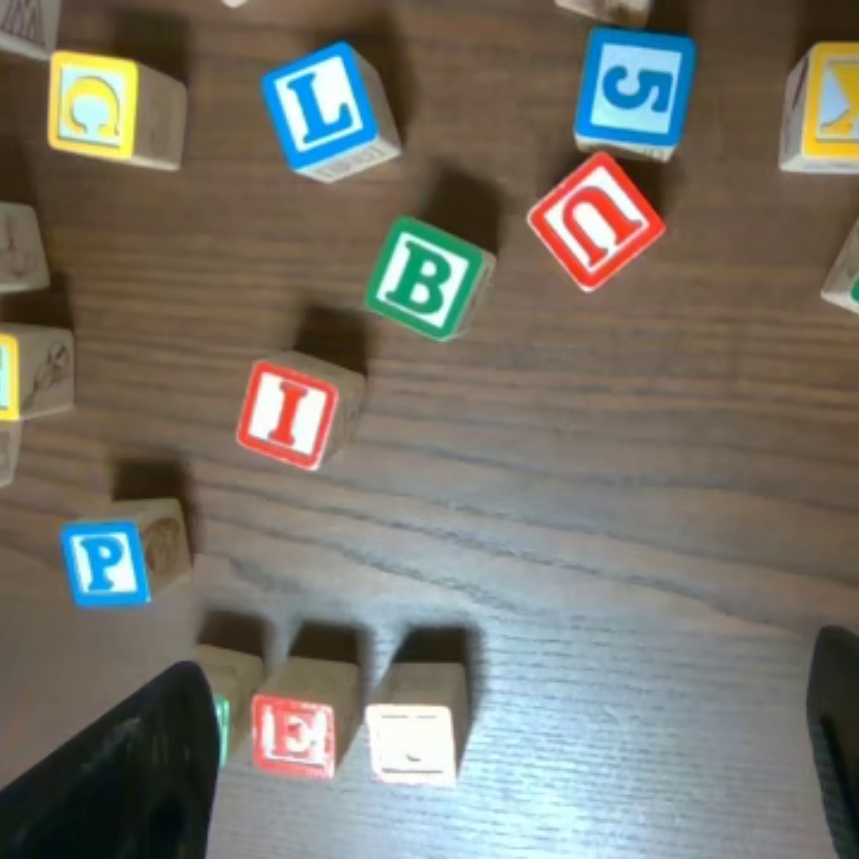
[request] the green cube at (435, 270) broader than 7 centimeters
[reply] no
